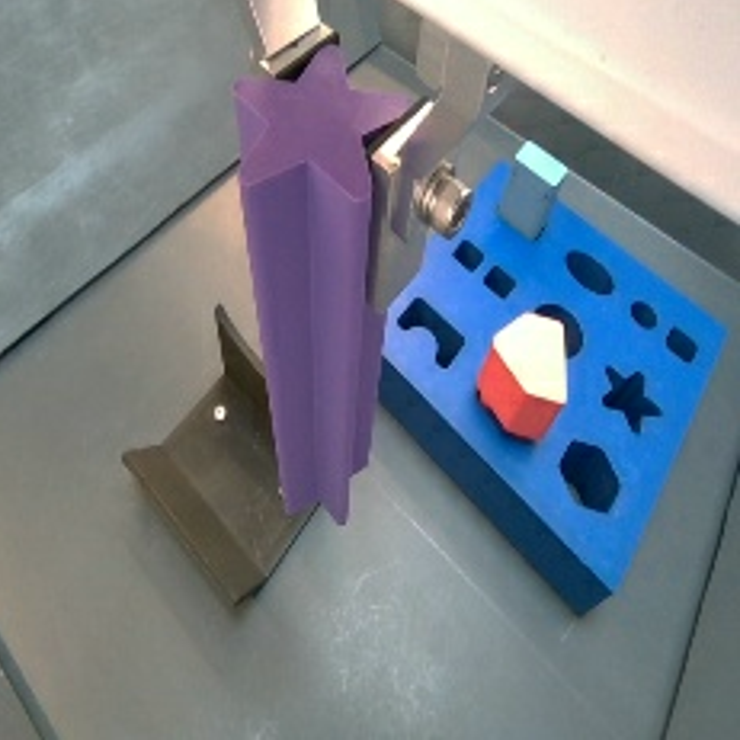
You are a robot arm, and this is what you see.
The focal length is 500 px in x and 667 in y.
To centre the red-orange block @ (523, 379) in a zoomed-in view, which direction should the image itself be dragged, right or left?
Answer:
left
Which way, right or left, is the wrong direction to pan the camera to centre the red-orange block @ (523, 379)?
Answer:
left
